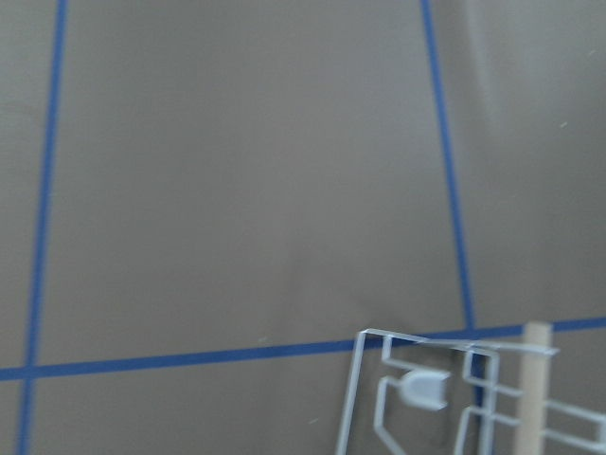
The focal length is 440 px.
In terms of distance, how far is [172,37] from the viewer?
46.6cm

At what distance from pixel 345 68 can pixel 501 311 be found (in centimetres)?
30.0

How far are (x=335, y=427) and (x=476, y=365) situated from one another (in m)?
0.147

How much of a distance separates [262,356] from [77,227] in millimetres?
212

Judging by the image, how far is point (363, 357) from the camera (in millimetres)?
410

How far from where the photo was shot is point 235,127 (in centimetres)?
45.1

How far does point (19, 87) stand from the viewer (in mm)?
438

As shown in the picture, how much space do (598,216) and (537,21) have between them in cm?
24.1

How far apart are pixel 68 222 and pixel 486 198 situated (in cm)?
41.6

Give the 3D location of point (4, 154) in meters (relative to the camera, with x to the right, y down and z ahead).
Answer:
(-0.287, -0.072, 0.421)

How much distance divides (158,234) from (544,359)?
33.0cm

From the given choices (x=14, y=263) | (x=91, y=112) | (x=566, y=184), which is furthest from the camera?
(x=566, y=184)

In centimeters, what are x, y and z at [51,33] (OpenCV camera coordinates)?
(-26.1, -20.3, 45.4)

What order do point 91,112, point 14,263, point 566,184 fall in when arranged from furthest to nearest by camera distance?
point 566,184 → point 91,112 → point 14,263

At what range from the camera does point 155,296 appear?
1.331 feet

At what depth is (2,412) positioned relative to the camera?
37.2 cm

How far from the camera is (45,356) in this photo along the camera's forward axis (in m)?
0.385

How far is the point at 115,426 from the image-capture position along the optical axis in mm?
379

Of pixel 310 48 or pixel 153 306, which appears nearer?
pixel 153 306

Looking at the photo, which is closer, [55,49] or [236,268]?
[236,268]

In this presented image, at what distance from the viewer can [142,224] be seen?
0.419 metres

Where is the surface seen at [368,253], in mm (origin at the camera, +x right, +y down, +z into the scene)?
(65, 24, 435)
